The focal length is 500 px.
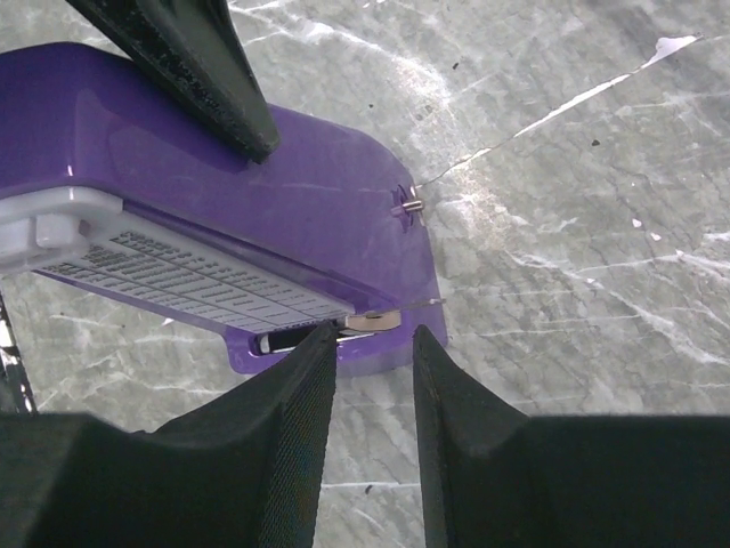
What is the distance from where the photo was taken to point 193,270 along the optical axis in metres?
0.115

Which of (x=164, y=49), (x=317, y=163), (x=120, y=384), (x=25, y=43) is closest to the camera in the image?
(x=164, y=49)

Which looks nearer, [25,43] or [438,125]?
[438,125]

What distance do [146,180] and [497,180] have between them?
200 millimetres

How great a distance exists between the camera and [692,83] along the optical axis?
233 mm

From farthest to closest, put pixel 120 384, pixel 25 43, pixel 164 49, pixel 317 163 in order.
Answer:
pixel 25 43 > pixel 120 384 > pixel 317 163 > pixel 164 49

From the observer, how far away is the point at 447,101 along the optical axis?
26.6cm

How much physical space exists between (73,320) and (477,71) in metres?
0.285

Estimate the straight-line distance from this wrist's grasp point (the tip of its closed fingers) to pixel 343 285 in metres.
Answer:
0.018

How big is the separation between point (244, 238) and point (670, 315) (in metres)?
0.209

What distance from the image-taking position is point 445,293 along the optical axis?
257mm

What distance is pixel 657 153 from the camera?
235 mm

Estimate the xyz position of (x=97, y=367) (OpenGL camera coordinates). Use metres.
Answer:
(-0.163, -0.057, -0.310)

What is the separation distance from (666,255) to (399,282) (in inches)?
5.39

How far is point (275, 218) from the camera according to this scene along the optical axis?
123 mm

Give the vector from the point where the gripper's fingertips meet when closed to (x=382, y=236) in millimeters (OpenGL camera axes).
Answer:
(5, 32, -36)

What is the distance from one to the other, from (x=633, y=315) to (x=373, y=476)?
6.06 inches

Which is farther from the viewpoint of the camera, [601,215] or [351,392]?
[351,392]

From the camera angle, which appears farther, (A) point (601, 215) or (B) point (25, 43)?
(B) point (25, 43)

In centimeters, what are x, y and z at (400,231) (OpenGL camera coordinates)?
(1.5, 1.8, -20.4)

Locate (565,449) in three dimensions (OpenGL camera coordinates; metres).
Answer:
(0.013, -0.011, -0.032)

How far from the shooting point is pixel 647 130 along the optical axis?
237 millimetres

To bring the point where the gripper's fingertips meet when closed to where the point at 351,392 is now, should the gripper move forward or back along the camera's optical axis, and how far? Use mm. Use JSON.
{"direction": "forward", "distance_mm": 116}

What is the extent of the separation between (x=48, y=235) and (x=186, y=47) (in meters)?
0.039

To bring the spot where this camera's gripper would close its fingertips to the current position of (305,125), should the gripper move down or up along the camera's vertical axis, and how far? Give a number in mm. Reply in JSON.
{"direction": "up", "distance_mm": 62}

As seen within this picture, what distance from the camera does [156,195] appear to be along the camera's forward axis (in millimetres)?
91

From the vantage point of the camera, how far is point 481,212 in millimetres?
256
